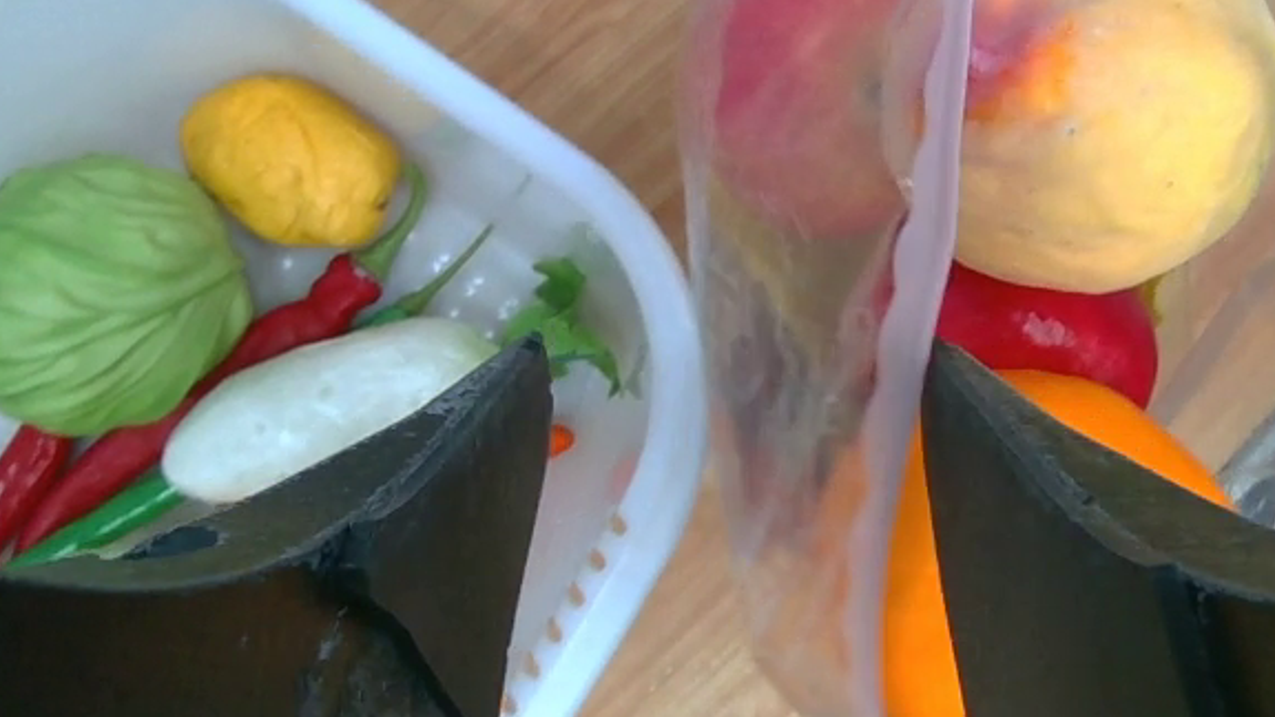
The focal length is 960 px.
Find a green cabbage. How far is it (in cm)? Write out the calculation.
Position in the image: (98, 299)
Edge pixels: (64, 162), (124, 426)
Size in pixels = √((124 - 64)² + (426 - 162)²) = 271 px
Physical size ≈ 9.5 cm
Depth = focal length · physical size / size in pixels = 960 · 9.5 / 271 = 33.7 cm
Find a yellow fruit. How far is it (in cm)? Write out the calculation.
Position in the image: (288, 156)
Edge pixels: (205, 96), (380, 228)
Size in pixels = √((380 - 205)² + (228 - 96)²) = 219 px
Physical size ≈ 8.3 cm
Depth = focal length · physical size / size in pixels = 960 · 8.3 / 219 = 36.4 cm
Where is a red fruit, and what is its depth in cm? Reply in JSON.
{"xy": [1037, 328], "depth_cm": 18.8}
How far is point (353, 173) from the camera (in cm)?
37.1
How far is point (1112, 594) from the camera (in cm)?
7.5
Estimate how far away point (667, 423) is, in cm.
28.4
